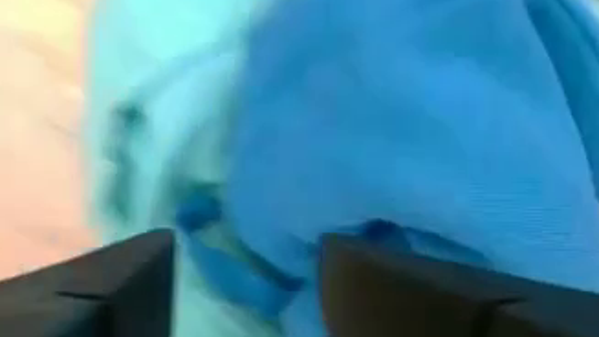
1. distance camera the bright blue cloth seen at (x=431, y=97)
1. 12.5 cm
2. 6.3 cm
1.
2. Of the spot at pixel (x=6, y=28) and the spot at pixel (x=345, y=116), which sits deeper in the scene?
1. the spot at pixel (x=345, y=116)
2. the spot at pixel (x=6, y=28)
2.
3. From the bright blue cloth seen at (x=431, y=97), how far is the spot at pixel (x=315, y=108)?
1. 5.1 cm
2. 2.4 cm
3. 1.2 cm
2.
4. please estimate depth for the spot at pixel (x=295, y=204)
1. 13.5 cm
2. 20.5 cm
1.
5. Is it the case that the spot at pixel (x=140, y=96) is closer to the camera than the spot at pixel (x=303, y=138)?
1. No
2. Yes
1.
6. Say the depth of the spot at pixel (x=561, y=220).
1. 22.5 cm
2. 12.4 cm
2.
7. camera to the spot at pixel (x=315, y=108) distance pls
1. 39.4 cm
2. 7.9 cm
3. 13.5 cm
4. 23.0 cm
3.
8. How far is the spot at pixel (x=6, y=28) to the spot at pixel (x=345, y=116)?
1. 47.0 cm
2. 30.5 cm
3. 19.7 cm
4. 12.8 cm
3.
